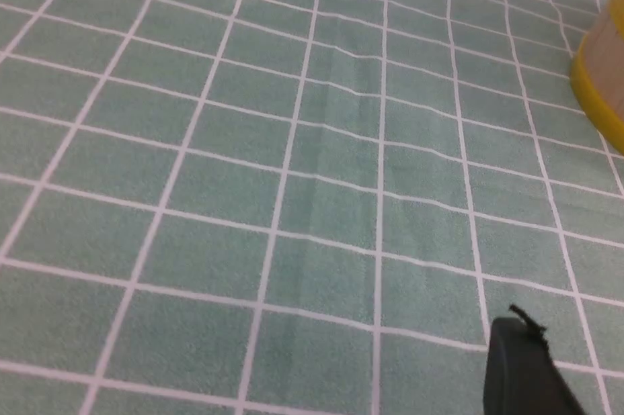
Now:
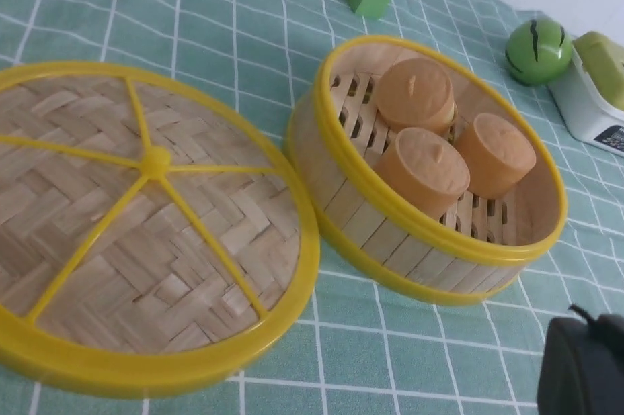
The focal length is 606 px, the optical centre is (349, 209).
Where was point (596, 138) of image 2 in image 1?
out of view
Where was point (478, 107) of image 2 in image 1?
out of view
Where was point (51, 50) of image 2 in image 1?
[344, 3]
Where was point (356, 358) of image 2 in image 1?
out of view
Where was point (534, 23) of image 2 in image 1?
out of view
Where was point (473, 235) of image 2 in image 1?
out of view
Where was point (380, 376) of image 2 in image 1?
out of view
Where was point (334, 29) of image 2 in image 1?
out of view
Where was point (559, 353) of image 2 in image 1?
on the gripper
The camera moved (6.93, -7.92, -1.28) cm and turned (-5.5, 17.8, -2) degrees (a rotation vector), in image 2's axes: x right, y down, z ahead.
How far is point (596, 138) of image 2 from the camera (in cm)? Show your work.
Match in image 1: out of view, so can't triangulate
Depth by eye ≈ 74.3 cm
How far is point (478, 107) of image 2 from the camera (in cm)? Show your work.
Match in image 1: out of view, so can't triangulate
Depth by eye ≈ 52.8 cm
